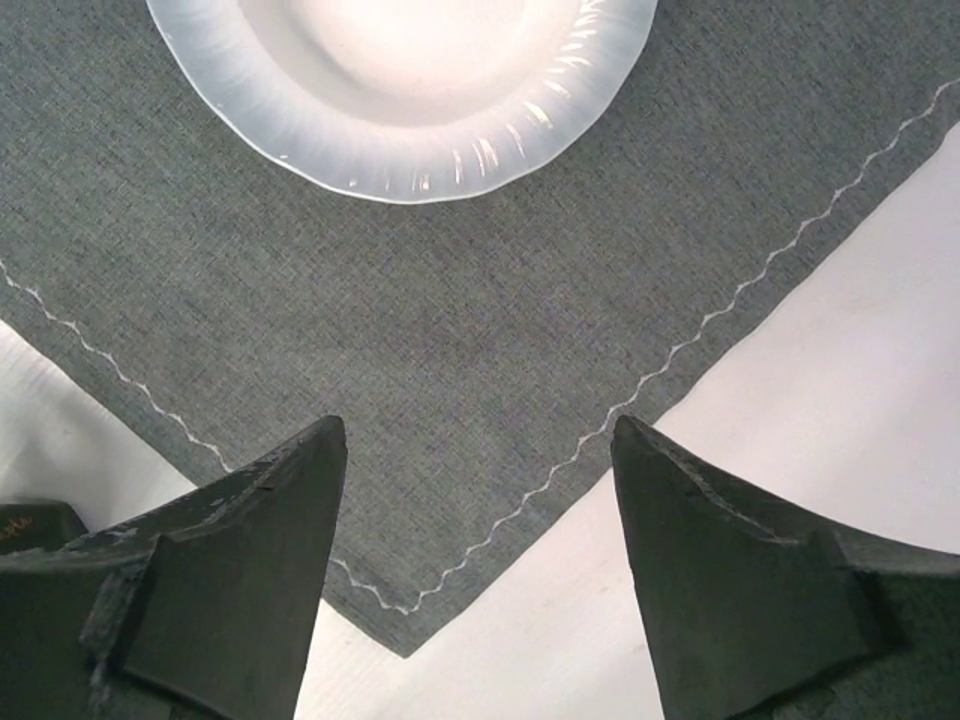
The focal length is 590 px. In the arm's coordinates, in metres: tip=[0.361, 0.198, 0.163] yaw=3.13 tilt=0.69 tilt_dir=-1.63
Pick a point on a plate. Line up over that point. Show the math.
Plate: pixel (392, 101)
Spot straight below the gripper: (466, 331)
Offset right in the image ≈ -0.034 m
Offset up in the image ≈ 0.108 m
Image right, in the arm's axes = (cos(yaw), sin(yaw)) = (cos(3.13), sin(3.13)) = (-1.000, 0.012)
Image up, in the arm's axes = (-sin(yaw), cos(yaw)) = (-0.012, -1.000)
Move = offset right · image right + offset up · image up = -0.034 · (-1.000, 0.012) + 0.108 · (-0.012, -1.000) = (0.033, -0.108) m
Target = tip + move = (0.361, 0.198) + (0.033, -0.108) = (0.394, 0.090) m
Length of the move = √(0.033² + (-0.108)²) = 0.113 m
Lined up before moving (within 0.02 m)? 0.113 ≥ 0.02, so no
